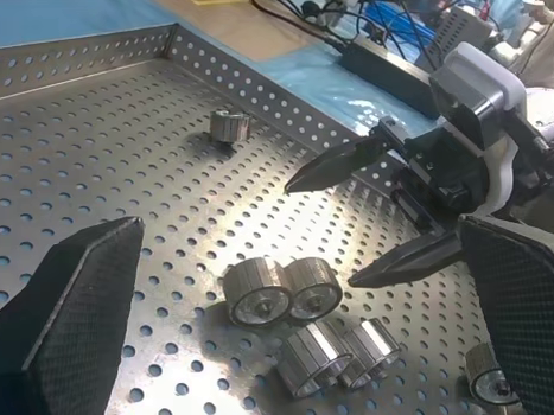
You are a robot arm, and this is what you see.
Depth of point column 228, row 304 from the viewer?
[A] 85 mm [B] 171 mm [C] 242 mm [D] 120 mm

[C] 242 mm

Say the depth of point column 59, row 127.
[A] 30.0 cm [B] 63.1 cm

[A] 30.0 cm

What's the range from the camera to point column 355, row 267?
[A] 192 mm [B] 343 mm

[B] 343 mm

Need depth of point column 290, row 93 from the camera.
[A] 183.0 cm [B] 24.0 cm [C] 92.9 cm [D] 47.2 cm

[D] 47.2 cm

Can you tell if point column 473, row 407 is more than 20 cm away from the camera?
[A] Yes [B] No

[A] Yes

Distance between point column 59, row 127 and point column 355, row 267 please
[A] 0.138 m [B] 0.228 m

[B] 0.228 m

